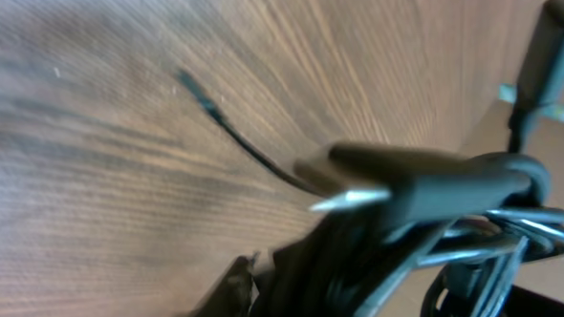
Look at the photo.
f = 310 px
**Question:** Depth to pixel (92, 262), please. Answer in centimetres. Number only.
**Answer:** 24.5

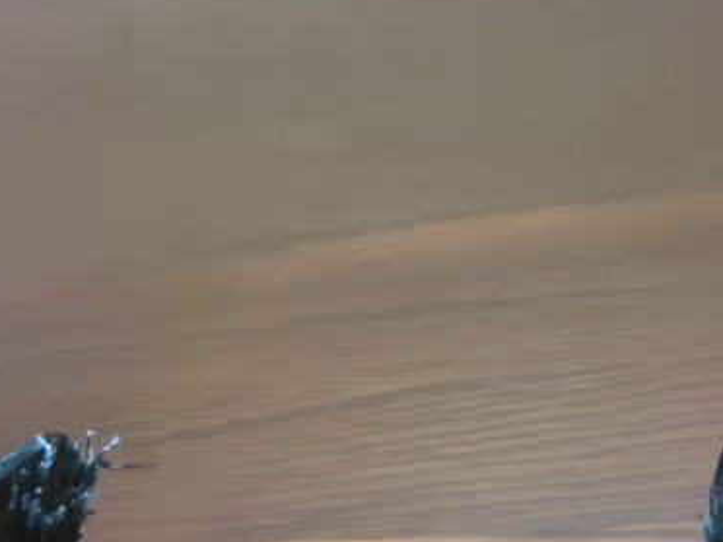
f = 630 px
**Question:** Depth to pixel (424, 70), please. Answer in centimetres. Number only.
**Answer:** 56.9

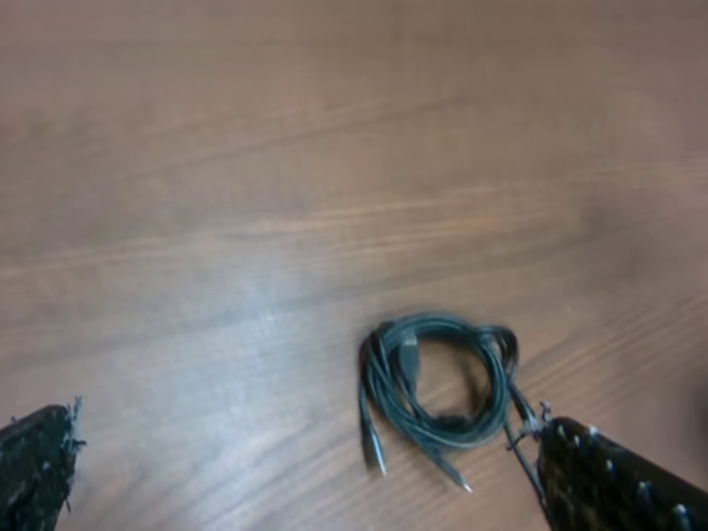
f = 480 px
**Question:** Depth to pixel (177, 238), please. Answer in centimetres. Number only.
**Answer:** 36.2

